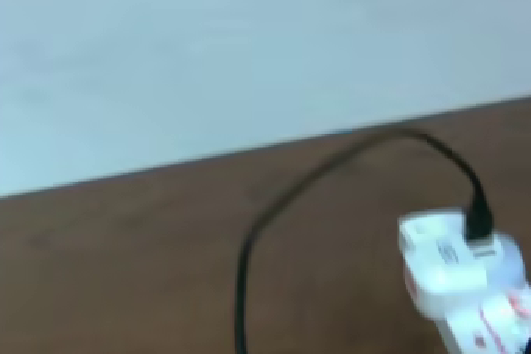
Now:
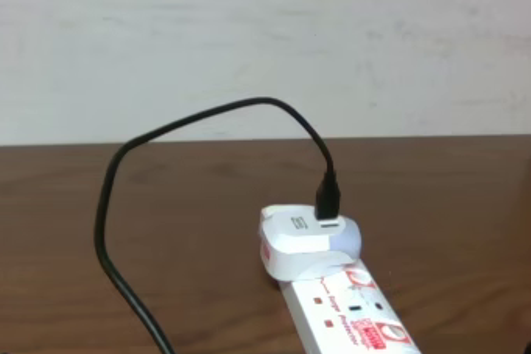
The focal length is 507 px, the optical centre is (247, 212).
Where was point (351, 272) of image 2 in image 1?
[516, 300]
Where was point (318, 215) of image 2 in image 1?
[469, 237]
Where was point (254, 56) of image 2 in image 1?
[366, 37]
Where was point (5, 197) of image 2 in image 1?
[138, 232]
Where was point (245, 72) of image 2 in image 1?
[357, 56]
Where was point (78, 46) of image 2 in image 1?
[182, 65]
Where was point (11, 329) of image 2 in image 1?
out of view
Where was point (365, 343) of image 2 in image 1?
out of view
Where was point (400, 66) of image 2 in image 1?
out of view
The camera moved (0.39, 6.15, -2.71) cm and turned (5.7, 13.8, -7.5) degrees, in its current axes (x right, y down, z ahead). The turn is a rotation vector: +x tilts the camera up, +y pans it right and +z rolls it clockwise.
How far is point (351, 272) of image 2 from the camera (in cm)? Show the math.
In image 1: (516, 300)
Lens distortion: small
Corrected for the turn = (516, 300) rotated by (-5.7, -13.8, 7.5) degrees = (364, 368)
Disparity in y = 368 - 272 = 96 px
Pixels from centre = 368 - 212 = 156 px
Depth = (focal length * move down - pixels from centre * move ahead) / disparity = (507 * 6.15 - 156 * (-2.71)) / 96 = (3118.05 - (-422.76)) / 96 = 3540.81 / 96 = 36.9 cm
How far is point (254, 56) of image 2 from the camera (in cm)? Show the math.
In image 1: (366, 37)
Lens distortion: small
Corrected for the turn = (366, 37) rotated by (-5.7, -13.8, 7.5) degrees = (258, 104)
Disparity in y = 104 - 56 = 48 px
Pixels from centre = 104 - 212 = -108 px
Depth = (focal length * move down - pixels from centre * move ahead) / disparity = (507 * 6.15 - (-108) * (-2.71)) / 48 = (3118.05 - 292.68) / 48 = 2825.37 / 48 = 58.9 cm
